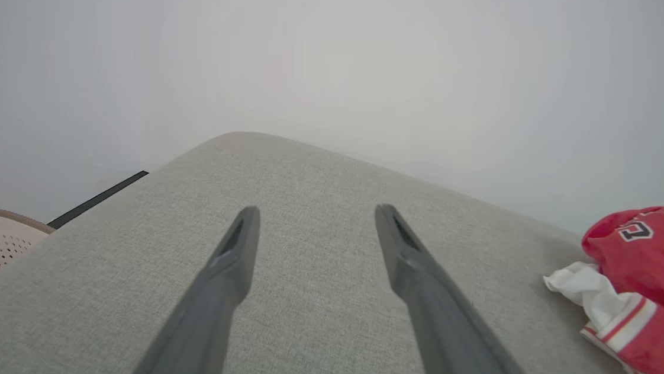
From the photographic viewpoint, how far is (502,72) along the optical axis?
53.4cm

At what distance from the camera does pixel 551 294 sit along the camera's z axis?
0.304 m

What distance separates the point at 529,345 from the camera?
25.0cm

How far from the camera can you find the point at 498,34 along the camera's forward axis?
19.90 inches

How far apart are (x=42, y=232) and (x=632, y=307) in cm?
80.8

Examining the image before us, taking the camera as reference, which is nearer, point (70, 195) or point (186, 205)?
point (186, 205)

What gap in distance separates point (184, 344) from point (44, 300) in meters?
0.235

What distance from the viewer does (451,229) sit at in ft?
1.204

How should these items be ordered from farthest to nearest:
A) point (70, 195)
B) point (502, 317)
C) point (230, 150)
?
point (70, 195)
point (230, 150)
point (502, 317)

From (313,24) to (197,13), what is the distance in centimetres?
27.0

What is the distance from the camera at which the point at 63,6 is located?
508mm

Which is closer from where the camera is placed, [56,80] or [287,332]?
[287,332]

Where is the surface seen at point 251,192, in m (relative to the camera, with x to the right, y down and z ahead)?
(-0.097, 0.007, 0.350)

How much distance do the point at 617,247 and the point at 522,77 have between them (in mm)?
360

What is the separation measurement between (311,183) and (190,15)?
20.50 inches

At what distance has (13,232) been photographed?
0.499 metres

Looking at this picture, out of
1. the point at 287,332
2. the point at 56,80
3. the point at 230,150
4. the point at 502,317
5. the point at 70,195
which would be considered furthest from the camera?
the point at 70,195

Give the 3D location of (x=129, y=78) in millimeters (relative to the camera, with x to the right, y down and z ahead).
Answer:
(-533, -284, 721)

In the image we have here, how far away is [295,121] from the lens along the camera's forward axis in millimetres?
666

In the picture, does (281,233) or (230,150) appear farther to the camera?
(230,150)

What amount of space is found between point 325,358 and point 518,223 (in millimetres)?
349

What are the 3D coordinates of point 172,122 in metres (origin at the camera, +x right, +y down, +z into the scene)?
(-0.434, -0.175, 0.766)

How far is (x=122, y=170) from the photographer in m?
0.820
